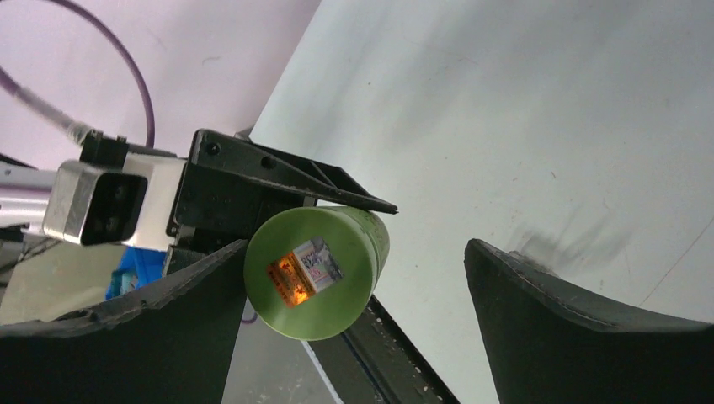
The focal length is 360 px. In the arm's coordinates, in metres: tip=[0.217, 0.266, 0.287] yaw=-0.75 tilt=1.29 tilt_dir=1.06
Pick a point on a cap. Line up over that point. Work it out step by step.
Cap: pixel (358, 252)
Spot straight below the gripper: (358, 245)
Offset right in the picture ≈ 0.012 m
Offset up in the picture ≈ -0.007 m
Picture right, in the arm's axes = (cos(yaw), sin(yaw)) = (cos(-0.75), sin(-0.75)) = (0.732, -0.682)
Picture up, in the arm's axes = (-sin(yaw), cos(yaw)) = (0.682, 0.732)
Move = offset right × picture right + offset up × picture up = 0.012 × (0.732, -0.682) + (-0.007) × (0.682, 0.732) = (0.004, -0.013) m
New position = tip + move = (0.217, 0.266) + (0.004, -0.013) = (0.221, 0.253) m
Length of the move = √(0.004² + (-0.013)²) = 0.014 m
Lined up to begin with (within 0.02 m)? 0.014 < 0.02, so yes
